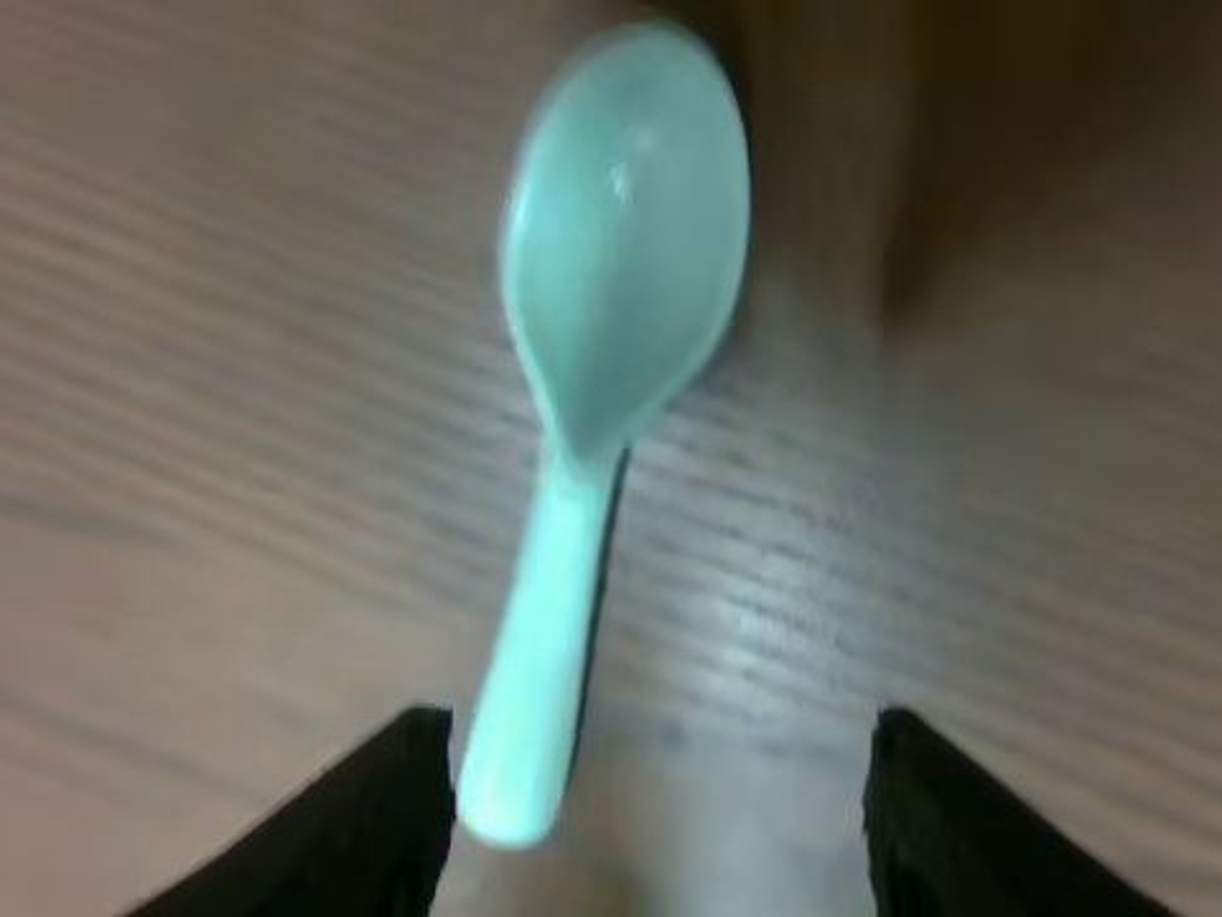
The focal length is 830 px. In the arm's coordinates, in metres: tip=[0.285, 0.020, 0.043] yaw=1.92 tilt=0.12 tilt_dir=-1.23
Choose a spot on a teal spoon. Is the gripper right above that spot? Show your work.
Teal spoon: at (630, 202)
Where the gripper would land: (677, 520)
Offset right in the picture ≈ -0.006 m
Offset up in the picture ≈ 0.056 m
Picture right, in the arm's axes = (cos(yaw), sin(yaw)) = (cos(1.92), sin(1.92)) = (-0.342, 0.940)
Picture up, in the arm's axes = (-sin(yaw), cos(yaw)) = (-0.940, -0.342)
Move = offset right × picture right + offset up × picture up = -0.006 × (-0.342, 0.940) + 0.056 × (-0.940, -0.342) = (-0.051, -0.025) m
Goal = tip + move = (0.285, 0.020) + (-0.051, -0.025) = (0.234, -0.005) m
Length of the move = √((-0.051)² + (-0.025)²) = 0.057 m
Lined up (within 0.02 m)? 0.057 ≥ 0.02, so no
